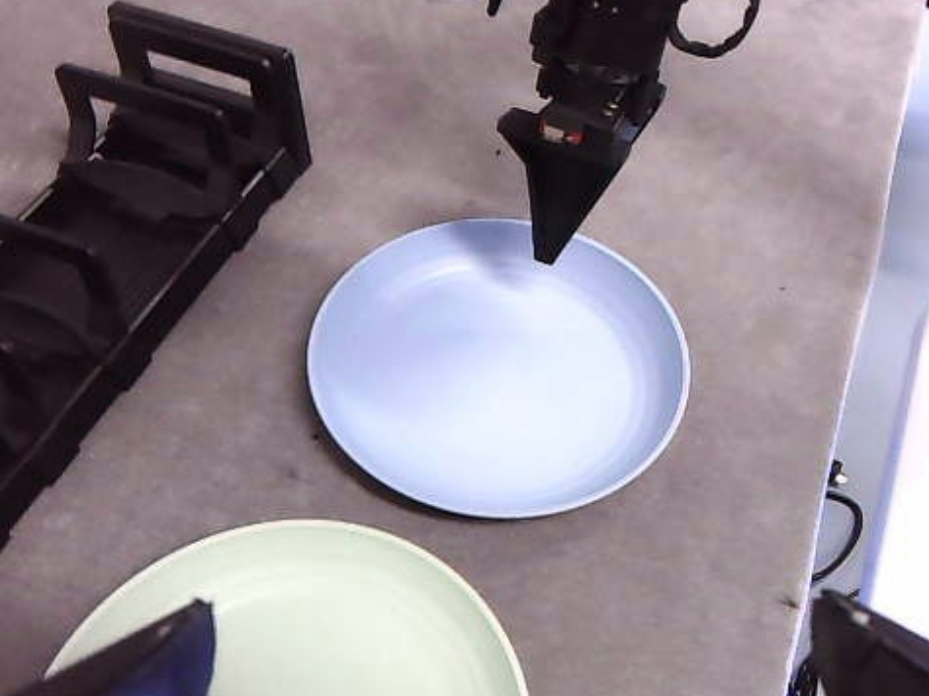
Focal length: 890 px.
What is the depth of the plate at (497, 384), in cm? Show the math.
Actual size ~ 19.9 cm
Opposite edges: (315, 324), (681, 415)
Apparent size = sqrt((681 - 315)**2 + (415 - 324)**2) = 377 px
Distance from the camera = focal length * actual size / apparent size = 890 * 19.9 / 377 = 47.0 cm
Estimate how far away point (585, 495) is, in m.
0.429
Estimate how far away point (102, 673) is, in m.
0.104
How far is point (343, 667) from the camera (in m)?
0.387
